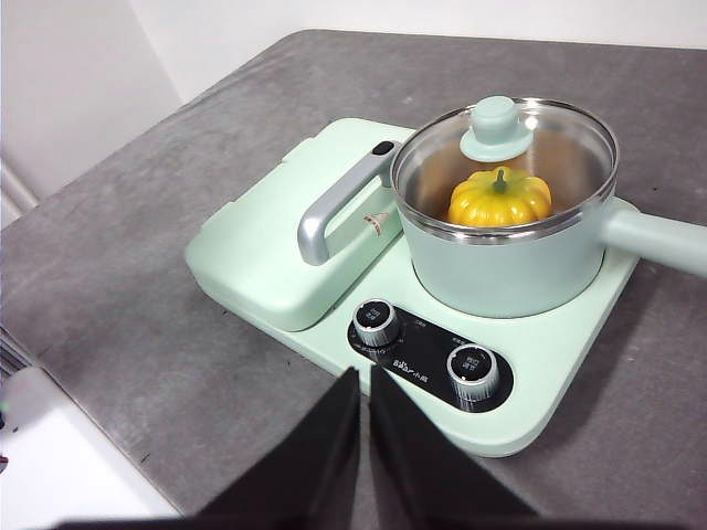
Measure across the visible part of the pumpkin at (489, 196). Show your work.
Actual size ~ 7.7 cm
Edges: (451, 196), (551, 196)
Size in the image = 551 - 451 = 100 px
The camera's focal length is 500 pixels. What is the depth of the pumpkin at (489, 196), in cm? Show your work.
Distance = focal length * actual size / size in the image = 500 * 7.7 / 100 = 38.5 cm
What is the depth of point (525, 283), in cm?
34.5
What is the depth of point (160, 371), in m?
0.50
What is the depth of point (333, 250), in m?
0.42
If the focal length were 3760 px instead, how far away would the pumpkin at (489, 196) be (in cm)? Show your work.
Distance = focal length * actual size / size in the image = 3760 * 7.7 / 100 = 289.5 cm
